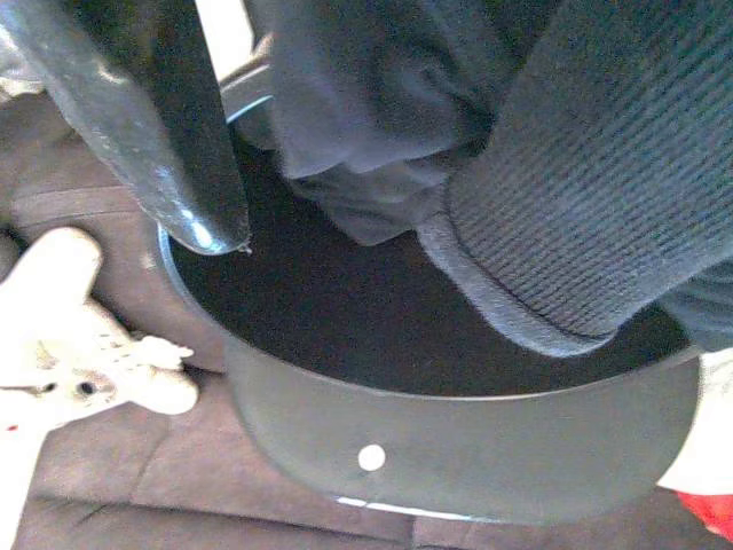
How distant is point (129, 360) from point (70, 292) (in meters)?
0.192

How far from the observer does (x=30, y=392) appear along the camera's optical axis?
66.1 cm

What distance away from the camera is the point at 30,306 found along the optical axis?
61.5 centimetres

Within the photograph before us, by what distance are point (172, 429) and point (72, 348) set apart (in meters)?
0.293

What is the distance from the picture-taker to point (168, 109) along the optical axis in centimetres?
6.1

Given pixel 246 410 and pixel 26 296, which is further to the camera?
pixel 26 296

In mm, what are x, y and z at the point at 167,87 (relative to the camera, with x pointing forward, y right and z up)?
(61, -27, 26)

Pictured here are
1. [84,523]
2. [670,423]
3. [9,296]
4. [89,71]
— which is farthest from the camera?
[84,523]

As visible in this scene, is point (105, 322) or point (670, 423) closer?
point (670, 423)

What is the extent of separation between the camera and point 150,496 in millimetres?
879

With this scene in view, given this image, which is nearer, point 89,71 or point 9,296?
point 89,71

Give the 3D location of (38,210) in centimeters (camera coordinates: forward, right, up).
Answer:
(63.5, -46.4, 9.5)

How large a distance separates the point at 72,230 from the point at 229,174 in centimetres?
65.3

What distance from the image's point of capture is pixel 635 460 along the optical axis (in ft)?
1.193

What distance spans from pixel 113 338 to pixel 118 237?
0.684ft

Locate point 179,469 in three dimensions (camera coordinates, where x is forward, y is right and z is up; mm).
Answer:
(885, -370, -376)

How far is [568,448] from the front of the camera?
14.69 inches

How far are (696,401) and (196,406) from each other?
2.744ft

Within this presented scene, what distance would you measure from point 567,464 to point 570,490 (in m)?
0.023

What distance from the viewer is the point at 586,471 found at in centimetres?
37.1

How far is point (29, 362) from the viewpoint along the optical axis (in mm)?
643

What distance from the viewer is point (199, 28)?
2.76 inches

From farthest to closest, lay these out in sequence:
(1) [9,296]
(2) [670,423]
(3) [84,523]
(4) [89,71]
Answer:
(3) [84,523] > (1) [9,296] > (2) [670,423] > (4) [89,71]
